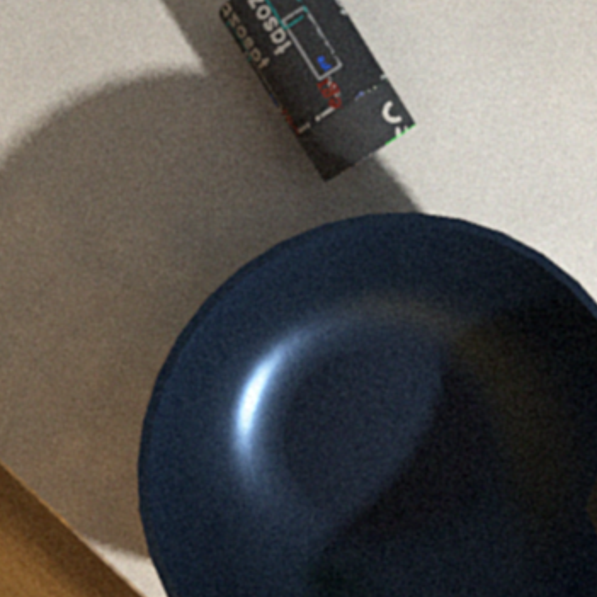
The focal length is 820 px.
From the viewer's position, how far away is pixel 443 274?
0.837ft

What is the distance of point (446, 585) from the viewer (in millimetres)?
271

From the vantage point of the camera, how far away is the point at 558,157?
275 millimetres

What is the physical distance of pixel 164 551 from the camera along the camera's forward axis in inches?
9.08

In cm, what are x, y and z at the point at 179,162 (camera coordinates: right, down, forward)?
(-3.9, -4.4, 26.3)

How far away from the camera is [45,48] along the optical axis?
255 mm

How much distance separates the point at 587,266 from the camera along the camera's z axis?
280 mm

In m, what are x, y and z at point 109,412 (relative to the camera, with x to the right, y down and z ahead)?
(-0.062, 0.037, 0.268)

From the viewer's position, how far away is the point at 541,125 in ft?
0.898

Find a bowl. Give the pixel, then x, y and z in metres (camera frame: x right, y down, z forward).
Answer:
(390, 470), at (0.030, 0.056, 0.275)

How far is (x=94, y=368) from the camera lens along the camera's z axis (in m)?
0.266

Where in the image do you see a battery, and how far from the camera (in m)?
(315, 65), 0.232 m
